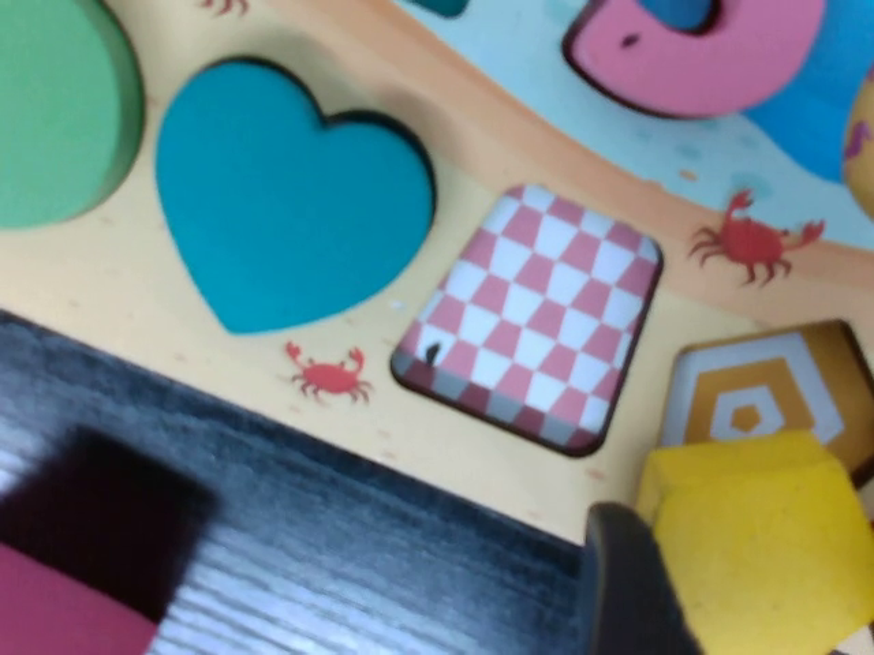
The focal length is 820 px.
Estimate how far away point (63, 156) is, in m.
0.103
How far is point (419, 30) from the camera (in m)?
0.097
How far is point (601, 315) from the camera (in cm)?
11.3
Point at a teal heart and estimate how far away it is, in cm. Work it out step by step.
Location: (280, 191)
Opposite edges: (240, 59), (347, 308)
Apparent size = √((347 - 240)² + (308 - 59)²) = 271 px
Actual size ≈ 3.3 cm
Distance from the camera = focal length · actual size / apparent size = 820 · 3.3 / 271 = 10.0 cm
